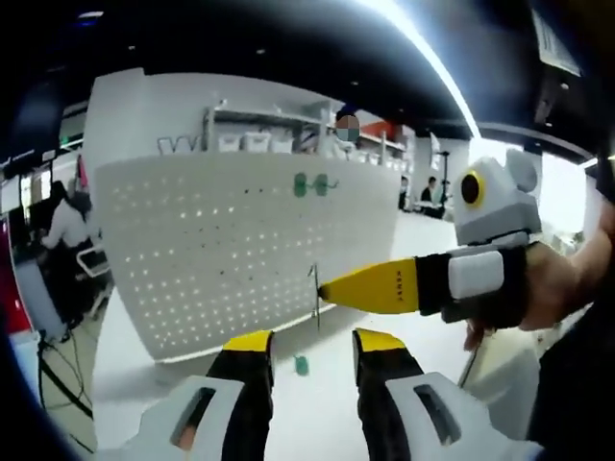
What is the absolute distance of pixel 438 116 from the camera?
3.324m

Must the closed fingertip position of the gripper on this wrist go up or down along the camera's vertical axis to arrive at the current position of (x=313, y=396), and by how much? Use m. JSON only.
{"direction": "down", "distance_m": 0.221}

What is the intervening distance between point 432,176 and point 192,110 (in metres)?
4.998

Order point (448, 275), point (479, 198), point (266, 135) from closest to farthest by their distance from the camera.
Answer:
point (448, 275) < point (479, 198) < point (266, 135)

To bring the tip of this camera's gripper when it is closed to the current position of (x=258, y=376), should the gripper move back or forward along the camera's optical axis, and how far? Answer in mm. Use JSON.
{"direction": "back", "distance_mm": 60}

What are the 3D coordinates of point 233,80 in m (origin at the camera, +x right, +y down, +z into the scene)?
(-1.080, -2.151, 2.081)

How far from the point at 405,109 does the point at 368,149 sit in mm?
1348

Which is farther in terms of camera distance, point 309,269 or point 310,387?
point 309,269

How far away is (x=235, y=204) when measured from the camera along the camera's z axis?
29.8cm

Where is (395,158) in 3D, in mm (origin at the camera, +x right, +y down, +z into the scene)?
(1837, -1655, 3959)

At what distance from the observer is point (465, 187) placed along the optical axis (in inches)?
4.76

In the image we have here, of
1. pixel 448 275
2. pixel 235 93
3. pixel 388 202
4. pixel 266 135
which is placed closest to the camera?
pixel 448 275

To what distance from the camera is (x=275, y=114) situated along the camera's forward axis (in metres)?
2.131

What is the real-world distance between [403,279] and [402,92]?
3.973 m

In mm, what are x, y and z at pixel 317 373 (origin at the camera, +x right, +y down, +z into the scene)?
(12, 256, 317)

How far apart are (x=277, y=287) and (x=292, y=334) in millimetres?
123

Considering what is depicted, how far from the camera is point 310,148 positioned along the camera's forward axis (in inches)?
115.22

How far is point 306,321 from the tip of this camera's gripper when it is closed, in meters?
0.372

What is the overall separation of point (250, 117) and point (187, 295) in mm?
2481

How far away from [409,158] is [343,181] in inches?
187.56

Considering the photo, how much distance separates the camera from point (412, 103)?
9.911ft

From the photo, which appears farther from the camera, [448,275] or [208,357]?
[208,357]

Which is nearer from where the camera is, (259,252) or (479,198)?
(479,198)

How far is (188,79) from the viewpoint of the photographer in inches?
67.54

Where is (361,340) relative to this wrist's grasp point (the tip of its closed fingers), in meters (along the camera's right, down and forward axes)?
(0.027, 0.000, -0.037)

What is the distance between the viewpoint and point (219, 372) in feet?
0.207

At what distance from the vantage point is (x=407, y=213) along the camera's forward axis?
1865 millimetres
